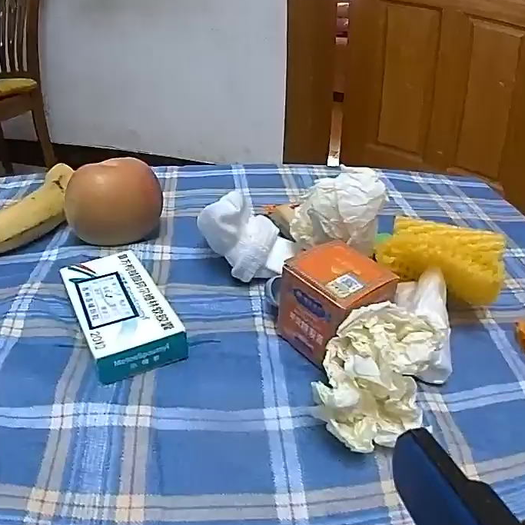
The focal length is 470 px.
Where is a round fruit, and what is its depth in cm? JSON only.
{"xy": [114, 201], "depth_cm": 31.4}
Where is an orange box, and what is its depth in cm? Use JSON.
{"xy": [330, 297], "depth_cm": 21.4}
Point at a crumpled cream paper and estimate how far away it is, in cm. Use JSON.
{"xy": [372, 370], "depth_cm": 18.0}
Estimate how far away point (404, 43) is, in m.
1.362
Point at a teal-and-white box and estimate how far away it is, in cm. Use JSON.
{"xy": [122, 317], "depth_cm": 24.9}
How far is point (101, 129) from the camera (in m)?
1.794
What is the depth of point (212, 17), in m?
1.340
